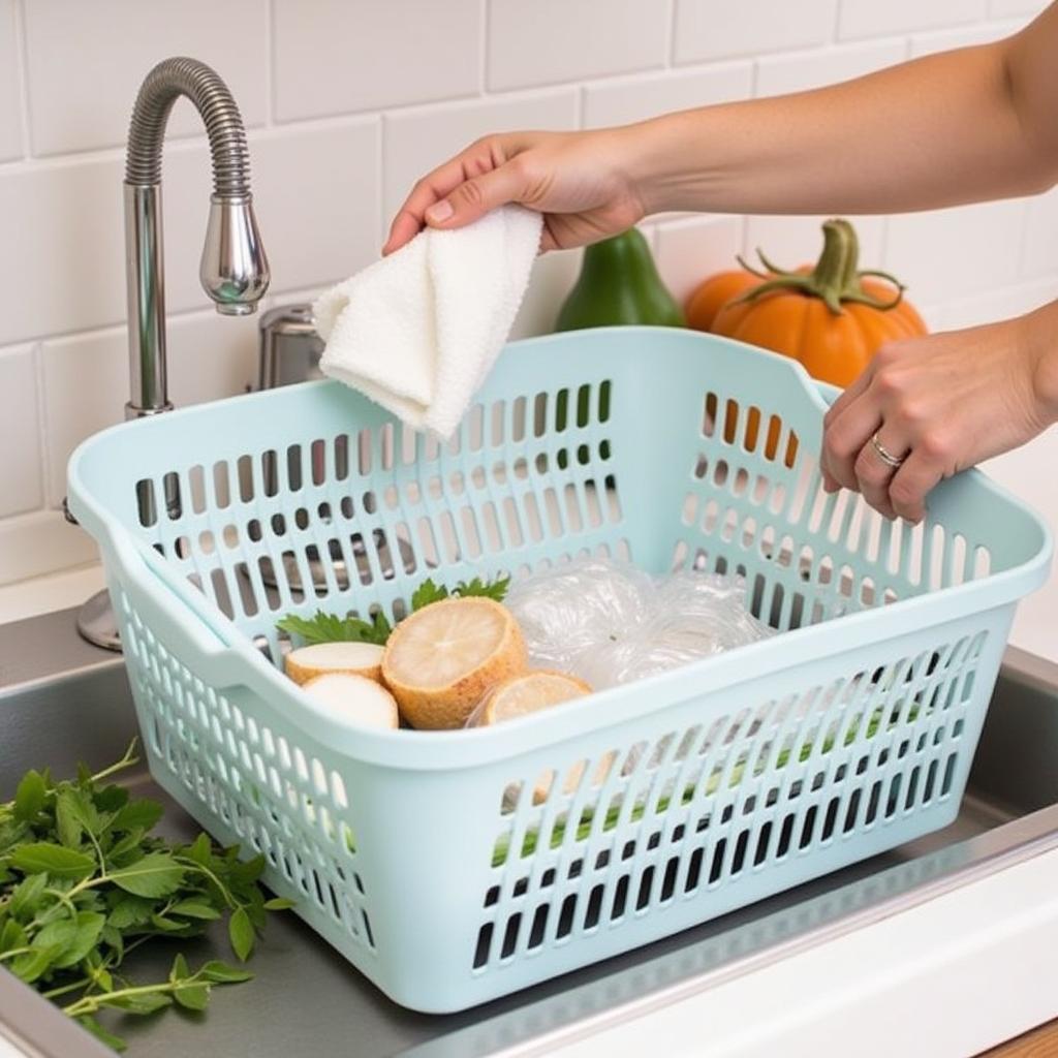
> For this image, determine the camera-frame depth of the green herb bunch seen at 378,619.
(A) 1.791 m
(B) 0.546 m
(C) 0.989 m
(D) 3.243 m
A
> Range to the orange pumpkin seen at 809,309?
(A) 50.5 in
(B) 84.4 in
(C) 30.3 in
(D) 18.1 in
B
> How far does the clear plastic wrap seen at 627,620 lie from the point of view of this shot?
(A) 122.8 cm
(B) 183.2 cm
B
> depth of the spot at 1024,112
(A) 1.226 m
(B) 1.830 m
B
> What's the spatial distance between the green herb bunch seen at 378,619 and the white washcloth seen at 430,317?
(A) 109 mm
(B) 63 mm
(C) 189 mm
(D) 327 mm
C
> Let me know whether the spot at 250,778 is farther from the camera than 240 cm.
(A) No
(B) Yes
A
